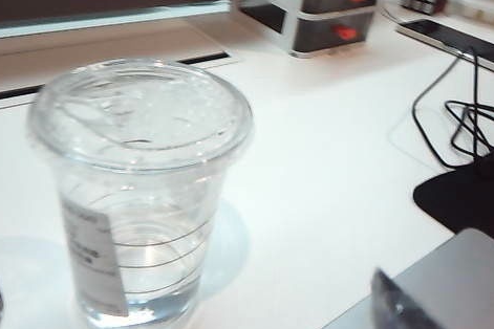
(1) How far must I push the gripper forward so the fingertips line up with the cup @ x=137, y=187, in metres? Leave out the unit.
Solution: 0.077
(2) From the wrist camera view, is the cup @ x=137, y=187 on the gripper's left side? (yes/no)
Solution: yes
